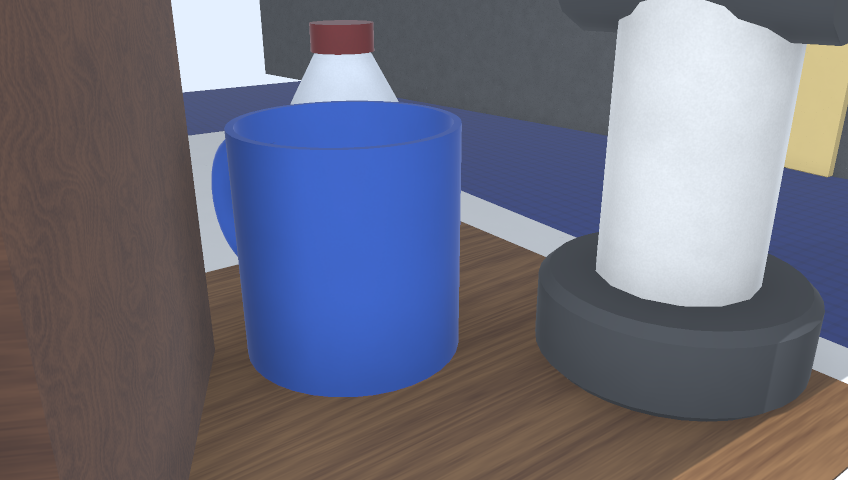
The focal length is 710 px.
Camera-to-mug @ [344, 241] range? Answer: 9.3 inches
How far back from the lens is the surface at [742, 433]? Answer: 9.3 inches
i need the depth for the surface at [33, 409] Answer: 4.2 inches
